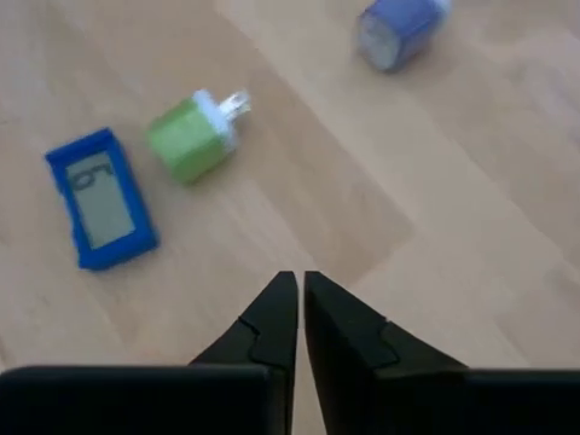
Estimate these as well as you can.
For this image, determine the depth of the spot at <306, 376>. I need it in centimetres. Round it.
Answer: Roughly 17 centimetres.
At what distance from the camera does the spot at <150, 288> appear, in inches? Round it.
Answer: 7 inches, roughly.
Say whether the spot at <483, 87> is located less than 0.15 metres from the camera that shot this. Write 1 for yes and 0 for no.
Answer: 0
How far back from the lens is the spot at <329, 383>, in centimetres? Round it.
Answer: I'd say 8 centimetres.
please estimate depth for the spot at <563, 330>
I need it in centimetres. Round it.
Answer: It's 18 centimetres away.
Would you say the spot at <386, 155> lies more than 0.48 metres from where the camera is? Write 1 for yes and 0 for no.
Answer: 0
